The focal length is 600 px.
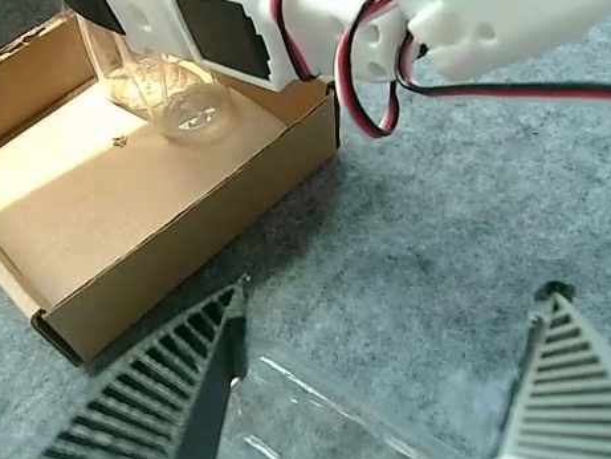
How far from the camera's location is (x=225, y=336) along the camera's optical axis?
120 millimetres

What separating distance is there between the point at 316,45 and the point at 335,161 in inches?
4.76

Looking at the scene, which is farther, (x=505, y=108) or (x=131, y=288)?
(x=505, y=108)

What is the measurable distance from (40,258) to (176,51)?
0.412ft

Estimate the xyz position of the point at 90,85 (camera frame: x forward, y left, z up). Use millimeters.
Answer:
(328, 121, 81)

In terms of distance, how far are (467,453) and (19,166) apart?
24.5cm

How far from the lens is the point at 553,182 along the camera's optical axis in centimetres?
26.1

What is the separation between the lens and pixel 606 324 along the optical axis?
0.223 meters

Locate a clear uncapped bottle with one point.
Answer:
(330,426)

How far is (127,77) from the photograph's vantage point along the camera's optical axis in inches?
12.65

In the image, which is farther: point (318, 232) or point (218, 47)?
point (318, 232)

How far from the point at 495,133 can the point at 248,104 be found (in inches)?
4.73

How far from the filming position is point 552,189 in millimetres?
259

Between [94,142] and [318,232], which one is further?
[94,142]

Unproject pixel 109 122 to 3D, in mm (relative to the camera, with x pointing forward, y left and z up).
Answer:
(310, 104, 57)

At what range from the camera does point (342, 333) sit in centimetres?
23.1

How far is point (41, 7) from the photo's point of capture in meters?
0.384

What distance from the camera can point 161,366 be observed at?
105mm
